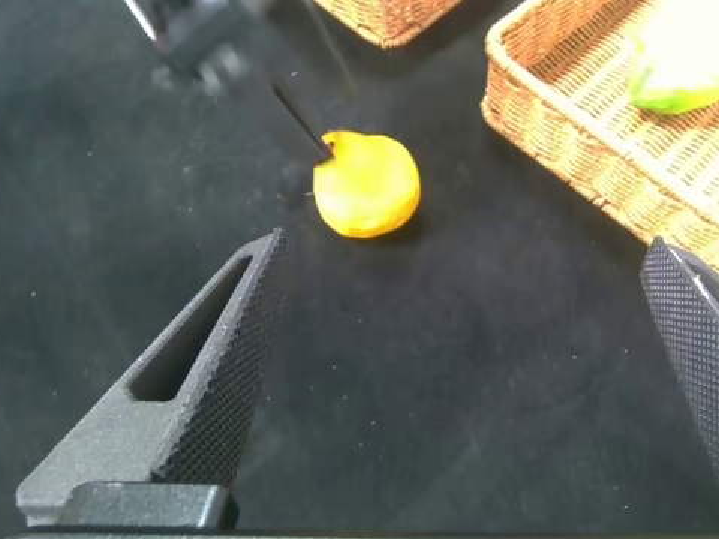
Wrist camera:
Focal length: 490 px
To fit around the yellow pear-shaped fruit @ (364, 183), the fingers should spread 7.2cm.
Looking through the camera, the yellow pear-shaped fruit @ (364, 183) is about 32.1cm away.
